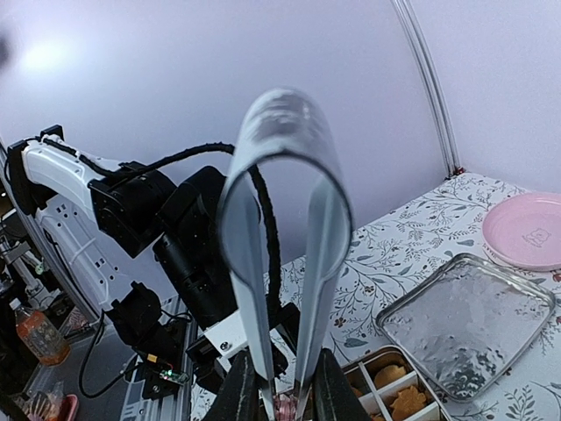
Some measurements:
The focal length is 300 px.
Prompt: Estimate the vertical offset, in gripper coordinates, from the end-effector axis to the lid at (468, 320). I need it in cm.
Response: 16.6cm down.

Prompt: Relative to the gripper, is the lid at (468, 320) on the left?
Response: No.

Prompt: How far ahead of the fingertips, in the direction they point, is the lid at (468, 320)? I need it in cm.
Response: 15.1cm.

